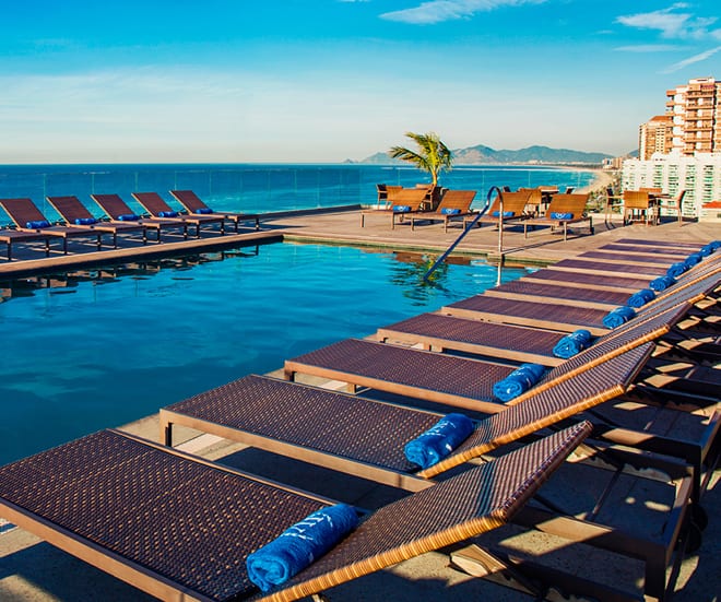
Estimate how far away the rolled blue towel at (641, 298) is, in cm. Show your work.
Edges: (627, 305), (653, 291)
True span: about 22.1 cm
Span in pixels = sqrt((653 - 627)^2 + (305 - 291)^2) = 30 px
Focal length: about 680 px
Depth = focal length * true span / span in pixels = 680 * 22.1 / 30 = 500.9 cm
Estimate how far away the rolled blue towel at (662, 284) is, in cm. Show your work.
Edges: (650, 289), (673, 277)
True span: about 21.3 cm
Span in pixels = sqrt((673 - 650)^2 + (289 - 277)^2) = 26 px
Depth = focal length * true span / span in pixels = 680 * 21.3 / 26 = 557.1 cm
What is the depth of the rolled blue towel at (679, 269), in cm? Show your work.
Edges: (667, 275), (686, 263)
True span: about 20.6 cm
Span in pixels = sqrt((686 - 667)^2 + (275 - 263)^2) = 22 px
Depth = focal length * true span / span in pixels = 680 * 20.6 / 22 = 636.7 cm
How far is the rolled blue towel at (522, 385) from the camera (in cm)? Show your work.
Edges: (495, 399), (543, 365)
True span: about 28.3 cm
Span in pixels = sqrt((543 - 495)^2 + (399 - 365)^2) = 59 px
Depth = focal length * true span / span in pixels = 680 * 28.3 / 59 = 326.2 cm
